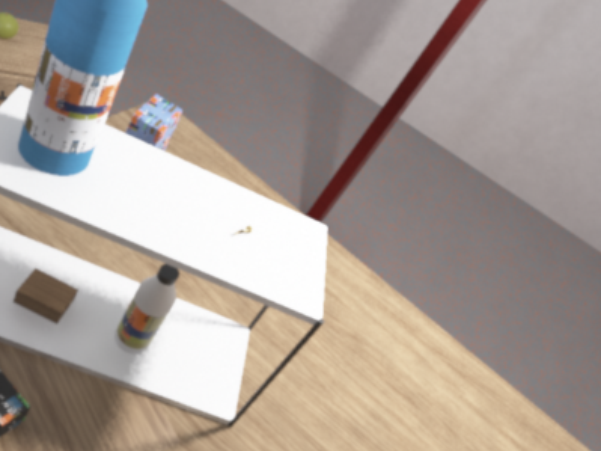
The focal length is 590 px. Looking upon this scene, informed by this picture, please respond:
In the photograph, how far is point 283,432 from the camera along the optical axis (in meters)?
0.99

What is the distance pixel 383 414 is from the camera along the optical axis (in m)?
1.12

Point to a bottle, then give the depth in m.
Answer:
[148,311], 0.862 m

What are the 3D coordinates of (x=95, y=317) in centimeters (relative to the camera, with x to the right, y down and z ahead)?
(-32.9, 14.7, 94.2)

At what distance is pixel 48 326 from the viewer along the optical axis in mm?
892

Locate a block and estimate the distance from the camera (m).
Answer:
(45, 296), 0.888 m

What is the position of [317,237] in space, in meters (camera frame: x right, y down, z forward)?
(0.023, 0.018, 0.886)

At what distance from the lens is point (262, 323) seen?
1126 mm

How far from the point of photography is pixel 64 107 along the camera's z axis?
648mm

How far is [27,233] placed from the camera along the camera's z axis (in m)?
1.00

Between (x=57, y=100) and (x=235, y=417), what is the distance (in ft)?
1.79

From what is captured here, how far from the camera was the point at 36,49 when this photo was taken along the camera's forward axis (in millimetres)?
1664

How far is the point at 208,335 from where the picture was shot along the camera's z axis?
3.372ft
